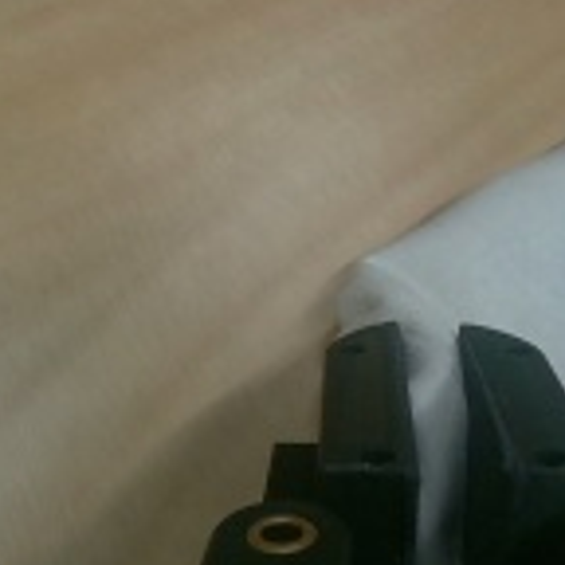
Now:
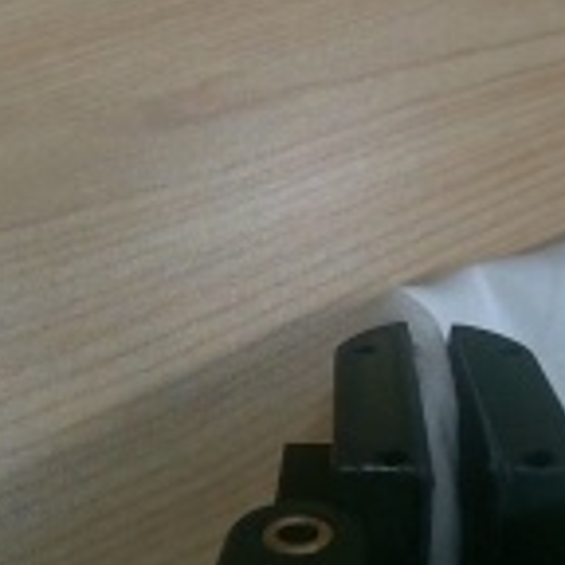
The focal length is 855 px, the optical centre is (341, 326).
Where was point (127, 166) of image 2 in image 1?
out of view
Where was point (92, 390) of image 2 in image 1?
out of view
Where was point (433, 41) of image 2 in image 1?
out of view
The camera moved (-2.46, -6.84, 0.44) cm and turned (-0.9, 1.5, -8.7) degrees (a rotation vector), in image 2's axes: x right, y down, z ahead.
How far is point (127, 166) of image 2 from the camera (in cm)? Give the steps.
Same point in image 1: out of view, so can't triangulate
Estimated depth ~ 13.8 cm
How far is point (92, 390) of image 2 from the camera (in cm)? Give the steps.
Same point in image 1: out of view, so can't triangulate
Estimated depth ~ 12.2 cm
